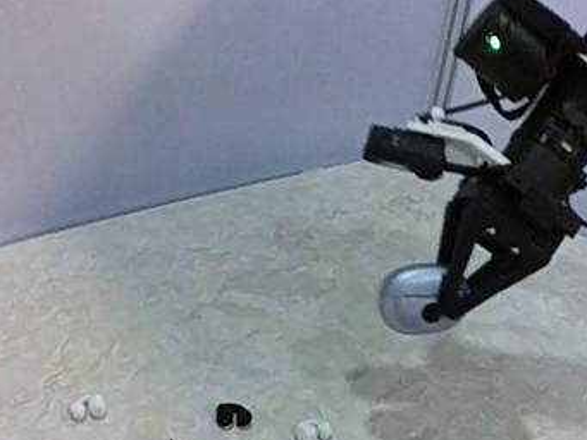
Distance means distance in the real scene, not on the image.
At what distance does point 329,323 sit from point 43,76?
1.262 feet

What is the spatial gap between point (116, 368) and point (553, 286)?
511 mm

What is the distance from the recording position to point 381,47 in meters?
0.88

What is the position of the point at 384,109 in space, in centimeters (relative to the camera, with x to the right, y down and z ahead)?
(14.9, -18.4, 94.7)

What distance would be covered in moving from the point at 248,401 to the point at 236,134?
41.8 cm

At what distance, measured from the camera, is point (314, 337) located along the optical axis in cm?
52.2

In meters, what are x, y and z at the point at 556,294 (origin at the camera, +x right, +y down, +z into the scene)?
(0.314, 0.086, 0.647)

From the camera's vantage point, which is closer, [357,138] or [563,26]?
[563,26]

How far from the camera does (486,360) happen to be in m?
0.52

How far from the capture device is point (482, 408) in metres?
0.46

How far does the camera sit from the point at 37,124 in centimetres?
57.9

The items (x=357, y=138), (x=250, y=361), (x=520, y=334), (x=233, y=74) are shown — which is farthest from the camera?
(x=357, y=138)

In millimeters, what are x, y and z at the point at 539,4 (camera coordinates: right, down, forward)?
(167, -151, 362)

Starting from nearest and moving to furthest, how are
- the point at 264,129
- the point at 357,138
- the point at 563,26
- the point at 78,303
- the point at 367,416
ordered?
the point at 563,26 → the point at 367,416 → the point at 78,303 → the point at 264,129 → the point at 357,138

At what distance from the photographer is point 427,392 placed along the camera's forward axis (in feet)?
1.56

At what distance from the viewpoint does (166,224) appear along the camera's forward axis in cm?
66.8

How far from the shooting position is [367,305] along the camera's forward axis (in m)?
0.58

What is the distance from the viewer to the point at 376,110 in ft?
3.08

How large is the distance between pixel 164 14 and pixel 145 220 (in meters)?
0.24

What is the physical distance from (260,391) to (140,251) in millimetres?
233

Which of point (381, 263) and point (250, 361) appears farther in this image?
point (381, 263)

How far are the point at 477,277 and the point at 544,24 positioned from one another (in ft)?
0.59

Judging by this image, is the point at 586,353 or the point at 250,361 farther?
the point at 586,353
